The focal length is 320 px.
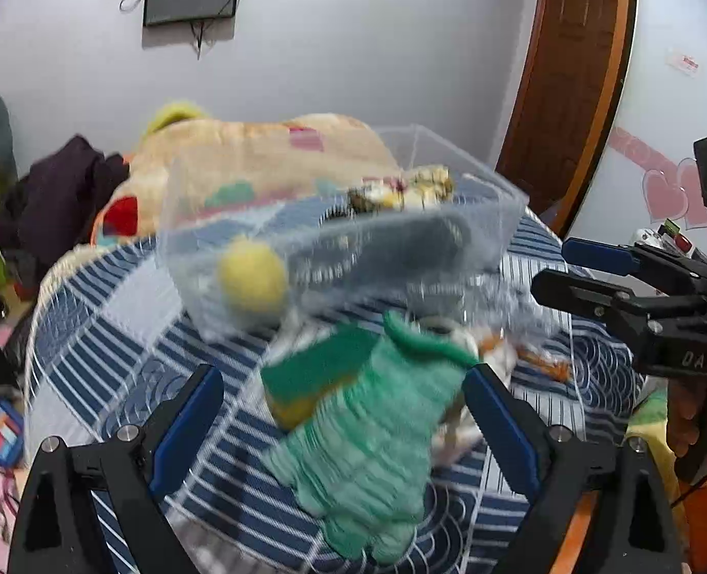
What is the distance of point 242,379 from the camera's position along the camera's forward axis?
6.92 inches

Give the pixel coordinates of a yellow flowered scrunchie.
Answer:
(400, 192)

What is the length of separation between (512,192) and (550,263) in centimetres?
10.1

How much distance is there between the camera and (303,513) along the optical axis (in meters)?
0.128

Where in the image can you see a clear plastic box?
[493, 216]

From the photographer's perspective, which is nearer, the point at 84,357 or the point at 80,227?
the point at 84,357

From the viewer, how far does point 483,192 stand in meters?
0.251

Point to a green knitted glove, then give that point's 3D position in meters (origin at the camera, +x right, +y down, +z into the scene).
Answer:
[370, 452], at (0.007, 0.065, 0.113)

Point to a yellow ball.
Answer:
(252, 278)

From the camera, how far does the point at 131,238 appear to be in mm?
454

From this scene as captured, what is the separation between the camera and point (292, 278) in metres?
0.179

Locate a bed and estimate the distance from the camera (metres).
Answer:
[88,318], 0.187 metres

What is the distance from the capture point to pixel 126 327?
0.187 meters

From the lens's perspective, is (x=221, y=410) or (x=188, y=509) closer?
(x=188, y=509)

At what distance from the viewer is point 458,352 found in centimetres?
11.7

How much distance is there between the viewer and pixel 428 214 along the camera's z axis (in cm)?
18.3

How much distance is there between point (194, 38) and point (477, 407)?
1541 mm

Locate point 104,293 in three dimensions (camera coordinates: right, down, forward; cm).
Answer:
(-20.9, 0.7, 20.6)

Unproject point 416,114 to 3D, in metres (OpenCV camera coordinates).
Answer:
(0.385, -1.037, 1.670)

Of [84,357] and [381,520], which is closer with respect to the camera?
[381,520]

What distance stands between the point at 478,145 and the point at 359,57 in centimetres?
118.3

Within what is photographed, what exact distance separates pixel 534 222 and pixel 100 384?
435 mm
